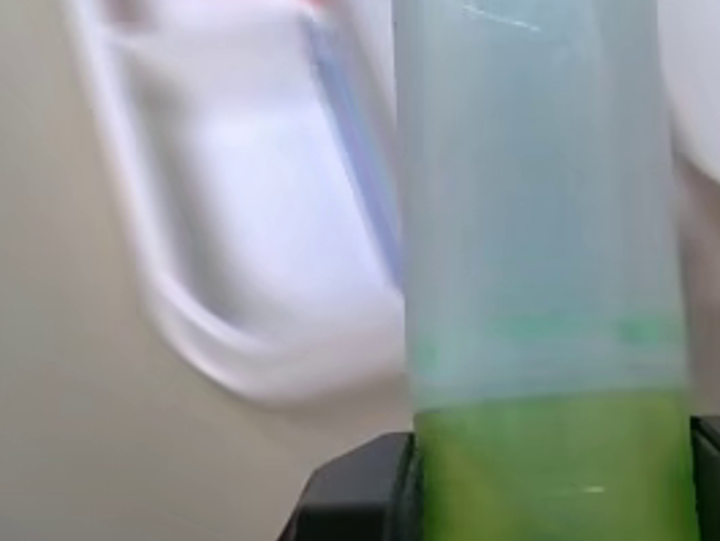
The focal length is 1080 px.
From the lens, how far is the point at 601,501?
0.287ft

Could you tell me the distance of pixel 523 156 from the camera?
0.096 m

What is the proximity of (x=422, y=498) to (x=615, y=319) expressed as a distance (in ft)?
0.075

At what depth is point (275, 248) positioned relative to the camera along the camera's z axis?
0.186 m

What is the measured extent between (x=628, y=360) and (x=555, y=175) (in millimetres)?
18

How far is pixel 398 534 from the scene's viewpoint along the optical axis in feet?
0.240

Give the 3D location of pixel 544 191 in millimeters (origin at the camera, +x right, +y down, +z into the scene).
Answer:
(16, -7, 95)

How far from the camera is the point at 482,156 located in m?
0.097

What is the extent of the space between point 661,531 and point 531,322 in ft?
0.069

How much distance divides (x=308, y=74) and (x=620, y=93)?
0.112 meters

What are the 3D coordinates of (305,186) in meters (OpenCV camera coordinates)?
(-0.009, -0.014, 0.191)

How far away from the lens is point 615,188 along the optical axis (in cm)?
9.5

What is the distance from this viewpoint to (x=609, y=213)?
0.309ft

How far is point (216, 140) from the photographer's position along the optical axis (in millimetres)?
198

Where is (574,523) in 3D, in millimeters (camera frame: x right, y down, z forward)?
(18, 21, 87)

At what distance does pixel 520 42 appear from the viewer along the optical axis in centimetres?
9.9
